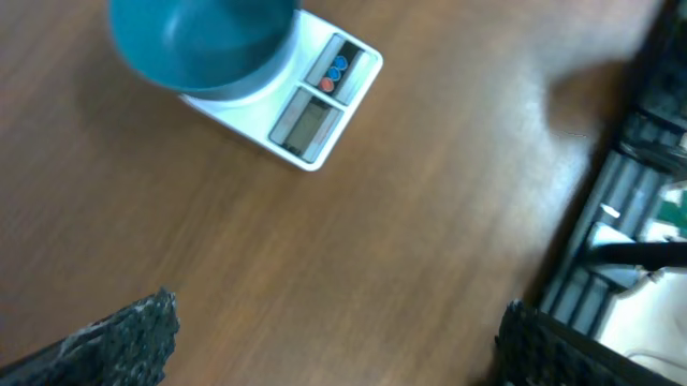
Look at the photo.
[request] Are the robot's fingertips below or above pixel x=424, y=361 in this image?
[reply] The robot's fingertips appear above pixel x=424, y=361 in the image.
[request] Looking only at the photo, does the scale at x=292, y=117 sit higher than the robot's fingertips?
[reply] Yes.
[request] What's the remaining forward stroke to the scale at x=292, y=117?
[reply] Still 29.4 cm.
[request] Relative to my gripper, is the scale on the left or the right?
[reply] Left, as far as I can tell.
